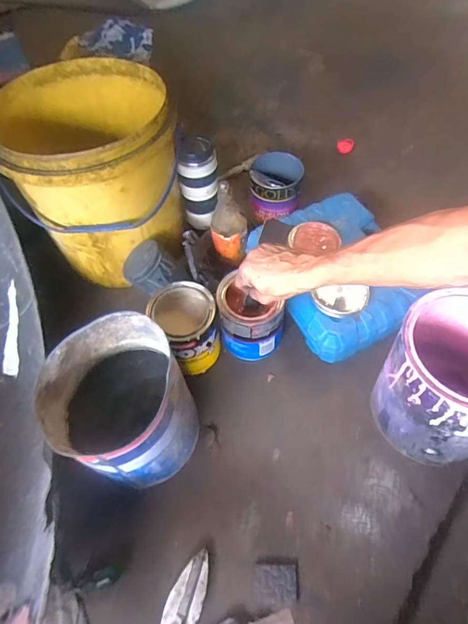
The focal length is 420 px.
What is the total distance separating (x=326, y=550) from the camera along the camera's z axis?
21.88 inches

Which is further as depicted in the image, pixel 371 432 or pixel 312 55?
pixel 312 55

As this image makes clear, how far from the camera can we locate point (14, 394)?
2.189 feet

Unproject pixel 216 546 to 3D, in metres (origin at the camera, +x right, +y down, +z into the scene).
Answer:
(-0.022, 0.297, 0.563)

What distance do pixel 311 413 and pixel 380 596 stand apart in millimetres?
232

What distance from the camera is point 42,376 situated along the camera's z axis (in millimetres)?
508

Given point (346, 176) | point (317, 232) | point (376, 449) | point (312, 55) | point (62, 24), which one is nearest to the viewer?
point (376, 449)

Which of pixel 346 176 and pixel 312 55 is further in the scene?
pixel 312 55

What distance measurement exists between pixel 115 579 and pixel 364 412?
0.398 m

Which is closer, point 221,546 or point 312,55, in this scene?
point 221,546

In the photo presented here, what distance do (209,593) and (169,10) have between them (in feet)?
5.481

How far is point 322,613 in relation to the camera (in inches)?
20.42

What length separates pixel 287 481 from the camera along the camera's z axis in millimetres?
607

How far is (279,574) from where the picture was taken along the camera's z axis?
0.545 m

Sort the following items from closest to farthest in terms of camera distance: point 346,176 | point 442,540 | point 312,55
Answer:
point 442,540 → point 346,176 → point 312,55

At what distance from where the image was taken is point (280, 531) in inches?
22.48

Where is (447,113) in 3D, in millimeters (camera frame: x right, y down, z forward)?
(599, -557, 1122)

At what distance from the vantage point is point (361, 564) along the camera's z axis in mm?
542

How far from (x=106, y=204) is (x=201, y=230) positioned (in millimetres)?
252

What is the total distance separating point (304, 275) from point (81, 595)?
0.477 metres

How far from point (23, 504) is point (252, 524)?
0.300 m

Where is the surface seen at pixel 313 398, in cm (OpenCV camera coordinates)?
(12.4, 13.3, 66.7)

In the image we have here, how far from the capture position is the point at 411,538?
0.554m
